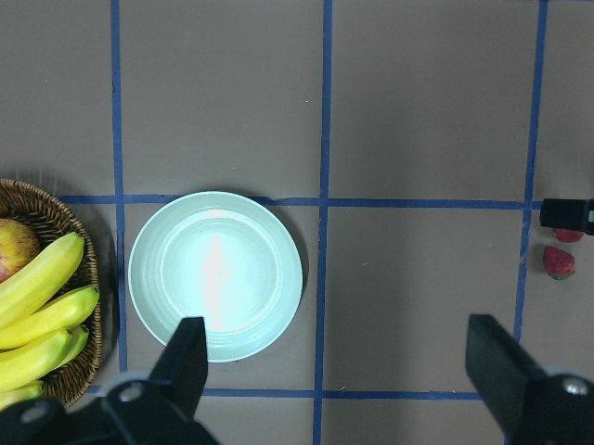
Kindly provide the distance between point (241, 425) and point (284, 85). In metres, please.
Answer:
about 0.416m
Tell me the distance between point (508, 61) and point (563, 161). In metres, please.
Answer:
about 0.133m
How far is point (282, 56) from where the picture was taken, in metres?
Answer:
about 0.492m
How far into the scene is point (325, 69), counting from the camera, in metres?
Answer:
about 0.494m
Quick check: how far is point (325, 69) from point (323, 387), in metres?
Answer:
about 0.378m
